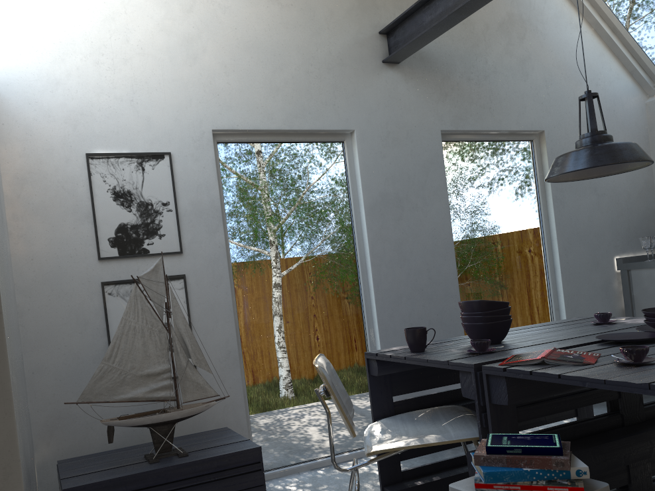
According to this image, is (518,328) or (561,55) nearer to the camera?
(518,328)

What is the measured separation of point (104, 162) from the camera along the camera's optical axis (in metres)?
3.10

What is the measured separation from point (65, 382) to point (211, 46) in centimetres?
211

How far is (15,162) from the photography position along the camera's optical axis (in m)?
2.90

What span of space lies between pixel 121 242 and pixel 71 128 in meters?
0.66

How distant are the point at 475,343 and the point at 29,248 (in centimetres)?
223

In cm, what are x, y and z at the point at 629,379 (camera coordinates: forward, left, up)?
(174, -85, -39)

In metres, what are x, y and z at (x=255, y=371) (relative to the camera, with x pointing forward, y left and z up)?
(3.49, 0.45, -0.77)

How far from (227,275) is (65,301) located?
3.02ft

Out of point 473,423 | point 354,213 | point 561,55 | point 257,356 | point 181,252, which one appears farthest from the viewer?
point 561,55

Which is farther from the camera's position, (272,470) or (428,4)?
(428,4)

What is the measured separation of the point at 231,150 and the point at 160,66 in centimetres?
62

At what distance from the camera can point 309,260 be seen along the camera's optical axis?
3.75 m

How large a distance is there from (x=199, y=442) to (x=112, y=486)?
1.88 ft

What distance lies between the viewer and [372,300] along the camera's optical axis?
3.87 metres

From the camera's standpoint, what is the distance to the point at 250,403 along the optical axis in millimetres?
3449

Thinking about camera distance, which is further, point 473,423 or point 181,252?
point 181,252

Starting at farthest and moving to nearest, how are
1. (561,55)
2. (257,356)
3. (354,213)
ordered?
(561,55), (354,213), (257,356)

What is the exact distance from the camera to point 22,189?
2.89 m

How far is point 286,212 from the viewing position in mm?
3708

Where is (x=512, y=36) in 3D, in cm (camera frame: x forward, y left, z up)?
(466, -138, 154)

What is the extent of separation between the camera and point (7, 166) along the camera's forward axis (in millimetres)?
2874

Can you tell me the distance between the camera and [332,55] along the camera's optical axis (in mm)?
3890
